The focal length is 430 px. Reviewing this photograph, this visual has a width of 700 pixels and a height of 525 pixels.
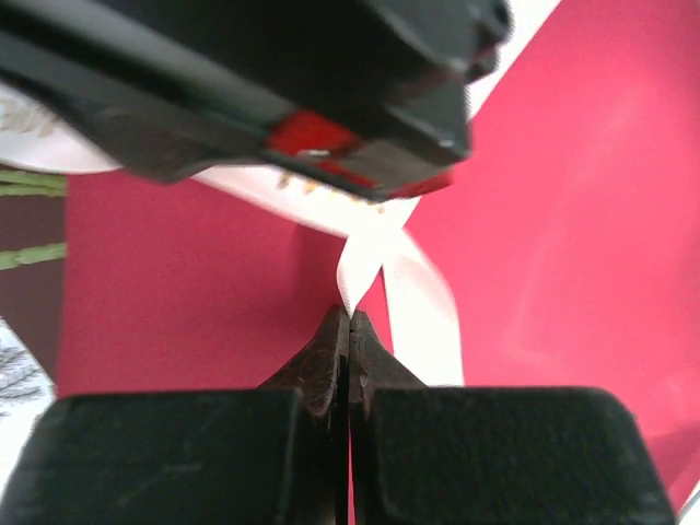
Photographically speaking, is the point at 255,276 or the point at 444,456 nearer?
the point at 444,456

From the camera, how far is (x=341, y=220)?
0.472 ft

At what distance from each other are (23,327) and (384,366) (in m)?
0.170

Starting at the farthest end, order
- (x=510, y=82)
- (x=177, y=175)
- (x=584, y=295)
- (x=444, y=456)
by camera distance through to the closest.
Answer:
(x=584, y=295) → (x=510, y=82) → (x=177, y=175) → (x=444, y=456)

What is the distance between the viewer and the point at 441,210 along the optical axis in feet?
0.519

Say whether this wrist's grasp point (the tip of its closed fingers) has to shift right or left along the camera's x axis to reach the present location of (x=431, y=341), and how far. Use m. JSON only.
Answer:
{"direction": "right", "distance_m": 0.033}

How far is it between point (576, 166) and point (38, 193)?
0.200 meters

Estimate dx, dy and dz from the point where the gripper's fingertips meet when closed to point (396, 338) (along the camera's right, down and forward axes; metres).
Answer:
(0.018, 0.010, 0.017)

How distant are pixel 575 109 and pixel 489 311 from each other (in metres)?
0.082

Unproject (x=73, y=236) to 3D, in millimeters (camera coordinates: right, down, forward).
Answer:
(-91, -9, 142)

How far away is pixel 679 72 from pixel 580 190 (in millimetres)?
58

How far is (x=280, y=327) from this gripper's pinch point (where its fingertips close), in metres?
0.029

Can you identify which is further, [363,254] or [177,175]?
[363,254]

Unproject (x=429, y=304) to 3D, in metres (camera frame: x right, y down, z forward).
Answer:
(0.032, 0.016, 0.165)

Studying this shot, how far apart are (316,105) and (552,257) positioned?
0.161 meters

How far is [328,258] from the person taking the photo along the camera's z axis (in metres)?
0.155

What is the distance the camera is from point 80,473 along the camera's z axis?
0.030 m

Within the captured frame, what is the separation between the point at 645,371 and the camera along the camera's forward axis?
0.197 m

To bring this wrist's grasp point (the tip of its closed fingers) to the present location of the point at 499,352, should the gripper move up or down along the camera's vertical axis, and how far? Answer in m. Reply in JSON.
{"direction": "down", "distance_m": 0.019}

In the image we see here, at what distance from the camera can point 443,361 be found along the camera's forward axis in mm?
174

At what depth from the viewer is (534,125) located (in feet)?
0.507

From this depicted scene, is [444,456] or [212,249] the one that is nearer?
[444,456]

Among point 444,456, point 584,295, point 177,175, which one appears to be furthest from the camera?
point 584,295

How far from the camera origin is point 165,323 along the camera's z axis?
0.156 metres

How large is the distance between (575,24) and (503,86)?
0.103ft

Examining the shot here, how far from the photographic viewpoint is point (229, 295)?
15.6 centimetres

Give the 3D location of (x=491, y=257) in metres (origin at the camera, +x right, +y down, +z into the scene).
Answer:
(0.057, -0.002, 0.167)
